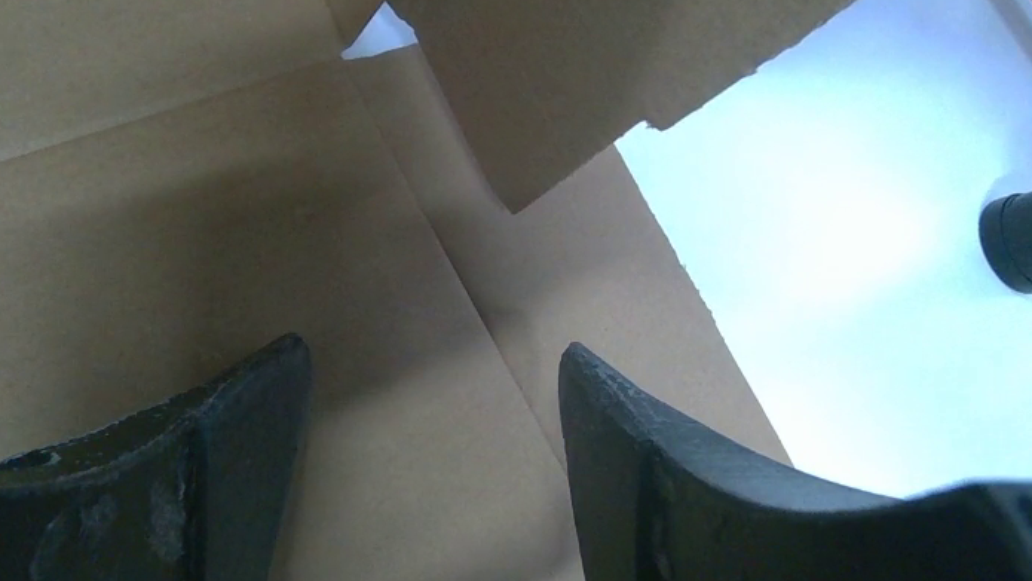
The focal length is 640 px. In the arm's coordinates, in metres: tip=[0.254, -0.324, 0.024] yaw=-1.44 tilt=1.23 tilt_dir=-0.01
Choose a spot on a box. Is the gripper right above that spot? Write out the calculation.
Box: pixel (141, 189)
Where the gripper would land: (415, 359)
Gap right in the picture ≈ -0.068 m
Gap up in the picture ≈ 0.034 m
Picture right, in the arm's axes = (cos(yaw), sin(yaw)) = (cos(-1.44), sin(-1.44)) = (0.130, -0.991)
Picture up, in the arm's axes = (-sin(yaw), cos(yaw)) = (0.991, 0.130)
Move = gap right × picture right + gap up × picture up = -0.068 × (0.130, -0.991) + 0.034 × (0.991, 0.130) = (0.025, 0.072) m
Goal = tip + move = (0.254, -0.324) + (0.025, 0.072) = (0.279, -0.252) m
Length of the move = √(0.025² + 0.072²) = 0.076 m
Lined up (within 0.02 m)? 0.076 ≥ 0.02, so no
